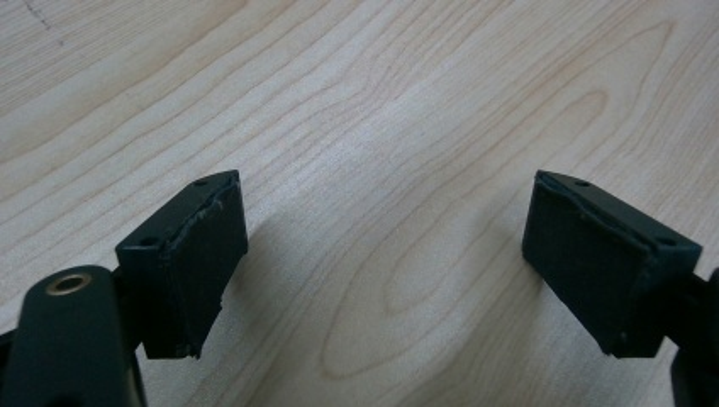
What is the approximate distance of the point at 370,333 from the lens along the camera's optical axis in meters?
0.092

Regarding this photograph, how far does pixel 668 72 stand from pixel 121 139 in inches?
7.37

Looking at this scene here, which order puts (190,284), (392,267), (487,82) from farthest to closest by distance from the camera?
(487,82), (392,267), (190,284)

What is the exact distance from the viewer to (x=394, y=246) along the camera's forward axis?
102mm

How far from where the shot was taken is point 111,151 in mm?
114

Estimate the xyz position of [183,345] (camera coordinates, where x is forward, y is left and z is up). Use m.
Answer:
(0.064, 0.031, -0.025)

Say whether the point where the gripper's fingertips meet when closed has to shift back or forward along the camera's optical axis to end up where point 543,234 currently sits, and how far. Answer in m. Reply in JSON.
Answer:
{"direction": "back", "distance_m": 0.028}

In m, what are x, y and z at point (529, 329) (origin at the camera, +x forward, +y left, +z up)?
(0.093, -0.043, -0.032)

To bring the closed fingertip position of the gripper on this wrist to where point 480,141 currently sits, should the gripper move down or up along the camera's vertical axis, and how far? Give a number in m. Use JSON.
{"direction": "up", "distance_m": 0.022}

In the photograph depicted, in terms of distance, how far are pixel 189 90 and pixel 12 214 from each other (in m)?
0.062

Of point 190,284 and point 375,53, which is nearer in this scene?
point 190,284

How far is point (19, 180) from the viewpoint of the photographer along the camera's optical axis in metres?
0.110

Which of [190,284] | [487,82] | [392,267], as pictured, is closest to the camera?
[190,284]

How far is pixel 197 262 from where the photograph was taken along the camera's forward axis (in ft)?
0.220

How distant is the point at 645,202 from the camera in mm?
108

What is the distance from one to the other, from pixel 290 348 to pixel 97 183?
0.252 feet

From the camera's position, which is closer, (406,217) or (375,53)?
(406,217)

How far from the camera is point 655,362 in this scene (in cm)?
9.0

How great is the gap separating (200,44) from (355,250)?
0.315ft

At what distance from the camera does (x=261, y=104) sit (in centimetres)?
12.2

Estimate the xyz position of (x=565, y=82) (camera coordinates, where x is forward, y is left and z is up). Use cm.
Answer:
(12.6, -7.1, 4.2)

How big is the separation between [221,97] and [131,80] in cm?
3.3

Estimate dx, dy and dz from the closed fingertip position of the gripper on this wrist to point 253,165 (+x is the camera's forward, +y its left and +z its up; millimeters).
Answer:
(1, 42, 14)

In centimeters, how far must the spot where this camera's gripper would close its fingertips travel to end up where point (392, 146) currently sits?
2.0

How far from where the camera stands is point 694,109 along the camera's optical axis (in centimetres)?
12.2

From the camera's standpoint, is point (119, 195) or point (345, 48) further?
point (345, 48)

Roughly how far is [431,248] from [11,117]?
5.55 inches
